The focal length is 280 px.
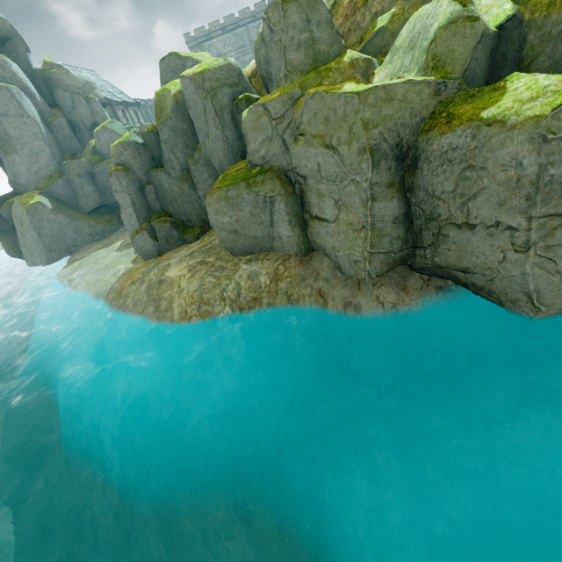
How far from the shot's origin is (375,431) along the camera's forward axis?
22.1 feet

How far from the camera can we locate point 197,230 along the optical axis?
46.9 ft

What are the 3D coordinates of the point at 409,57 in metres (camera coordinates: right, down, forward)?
(2.96, -5.15, 6.47)

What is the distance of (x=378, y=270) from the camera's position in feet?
22.6

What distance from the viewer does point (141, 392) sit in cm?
1005

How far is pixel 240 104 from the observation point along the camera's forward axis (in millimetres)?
10227

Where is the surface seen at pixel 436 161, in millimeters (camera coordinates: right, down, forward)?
(3124, -2403, 5633)

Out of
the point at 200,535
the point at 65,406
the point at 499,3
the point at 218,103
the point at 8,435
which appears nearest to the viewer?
the point at 499,3

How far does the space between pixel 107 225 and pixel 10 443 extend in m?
18.9

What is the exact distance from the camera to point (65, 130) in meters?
28.2

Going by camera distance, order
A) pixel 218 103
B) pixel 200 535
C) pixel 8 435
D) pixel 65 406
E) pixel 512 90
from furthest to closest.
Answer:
pixel 8 435, pixel 65 406, pixel 218 103, pixel 200 535, pixel 512 90

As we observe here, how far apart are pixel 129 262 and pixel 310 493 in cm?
1556

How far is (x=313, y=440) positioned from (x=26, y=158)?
33387 millimetres

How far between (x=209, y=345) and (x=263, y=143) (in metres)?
6.79

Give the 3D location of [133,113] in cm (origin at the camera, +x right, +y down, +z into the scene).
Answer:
(-2346, -2653, 4456)

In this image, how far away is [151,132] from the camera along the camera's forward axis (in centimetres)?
1377

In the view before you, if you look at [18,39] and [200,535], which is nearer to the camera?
[200,535]

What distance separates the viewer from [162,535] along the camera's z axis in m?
9.11

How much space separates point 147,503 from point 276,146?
12094 millimetres

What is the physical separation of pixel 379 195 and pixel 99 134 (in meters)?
29.7

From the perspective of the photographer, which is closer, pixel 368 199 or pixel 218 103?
pixel 368 199

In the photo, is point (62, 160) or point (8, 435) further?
point (62, 160)

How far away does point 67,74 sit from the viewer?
94.1 ft
